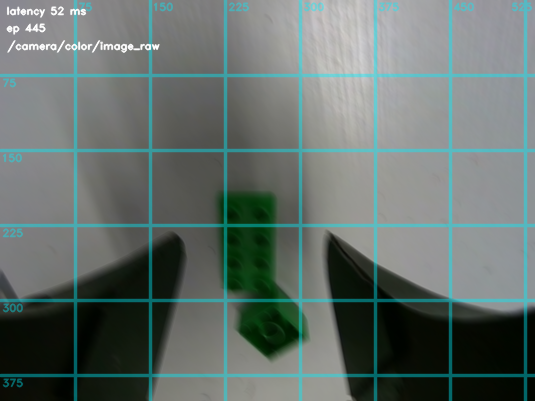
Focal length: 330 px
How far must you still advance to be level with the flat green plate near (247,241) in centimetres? 2.2 cm
